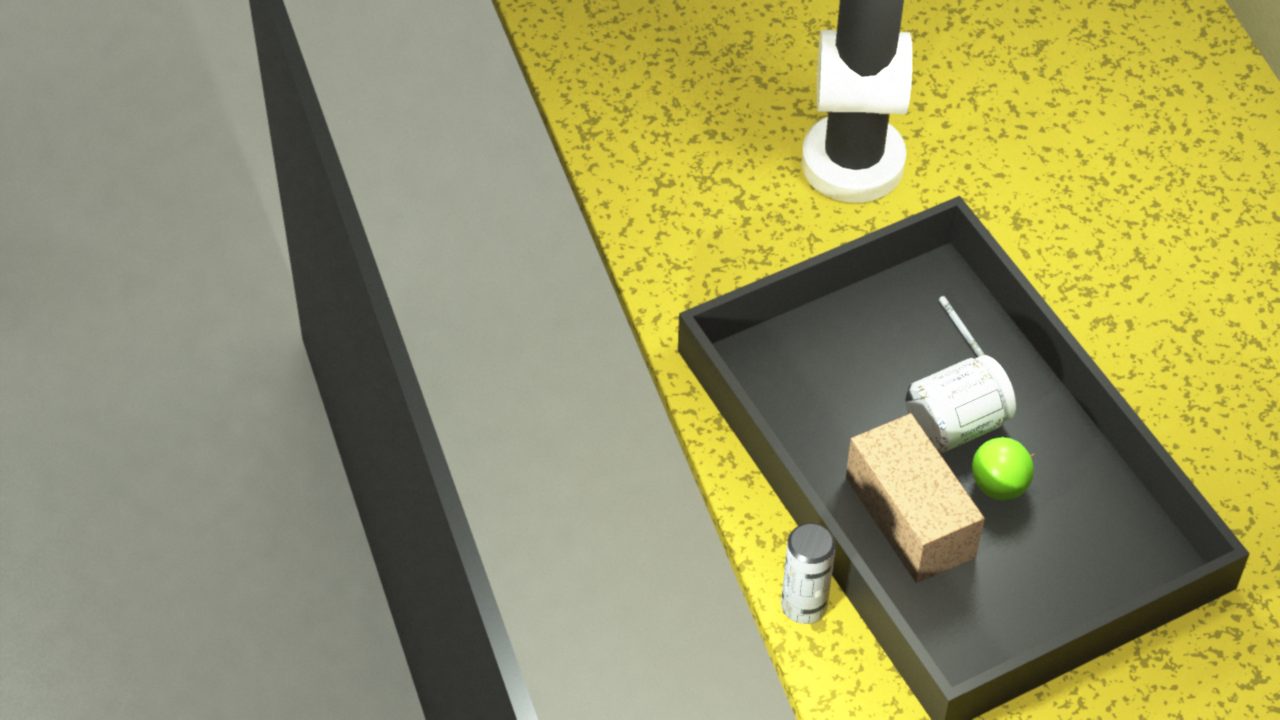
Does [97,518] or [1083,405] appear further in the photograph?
[97,518]

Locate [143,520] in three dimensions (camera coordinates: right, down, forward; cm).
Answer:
(-73.8, 23.9, 374.5)

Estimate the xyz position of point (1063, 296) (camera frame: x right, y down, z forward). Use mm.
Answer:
(528, -79, 3140)

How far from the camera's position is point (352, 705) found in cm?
356.0

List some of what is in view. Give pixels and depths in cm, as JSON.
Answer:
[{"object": "pencil", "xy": [961, 326], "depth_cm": 309.6}, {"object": "jar", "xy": [961, 402], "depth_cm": 293.2}]

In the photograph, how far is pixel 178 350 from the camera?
3.938 m

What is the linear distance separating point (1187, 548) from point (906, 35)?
716mm

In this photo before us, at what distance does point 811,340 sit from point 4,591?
1.324 metres

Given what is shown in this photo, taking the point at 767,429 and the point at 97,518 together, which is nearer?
the point at 767,429

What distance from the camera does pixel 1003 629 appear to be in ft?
9.330

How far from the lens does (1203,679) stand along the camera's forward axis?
281.1 cm

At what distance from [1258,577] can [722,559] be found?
1.012 metres

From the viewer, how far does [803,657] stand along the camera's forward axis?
282.2cm

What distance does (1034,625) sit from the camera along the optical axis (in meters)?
2.847

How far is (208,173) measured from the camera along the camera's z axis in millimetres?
4161

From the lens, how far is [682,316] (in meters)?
3.019

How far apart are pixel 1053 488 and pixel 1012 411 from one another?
0.102 metres

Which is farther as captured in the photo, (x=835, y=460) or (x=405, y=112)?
(x=405, y=112)
